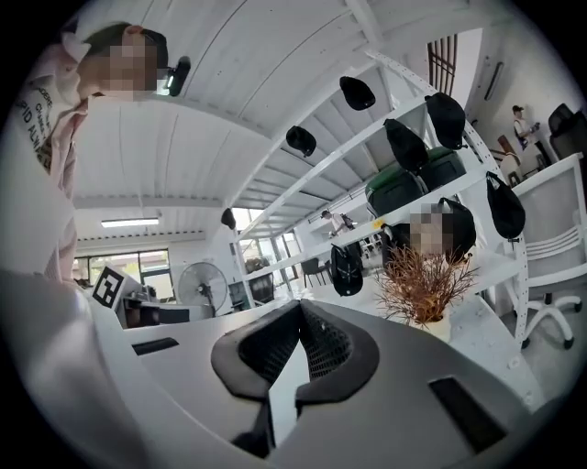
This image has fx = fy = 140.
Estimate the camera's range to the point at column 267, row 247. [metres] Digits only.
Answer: 4.95
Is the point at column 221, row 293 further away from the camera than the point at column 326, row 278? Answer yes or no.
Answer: no
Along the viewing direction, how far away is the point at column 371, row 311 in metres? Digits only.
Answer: 0.53
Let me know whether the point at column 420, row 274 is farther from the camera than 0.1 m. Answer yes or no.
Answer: yes
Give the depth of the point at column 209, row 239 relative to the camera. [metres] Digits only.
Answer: 4.05
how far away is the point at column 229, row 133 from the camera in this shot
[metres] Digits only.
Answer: 1.54
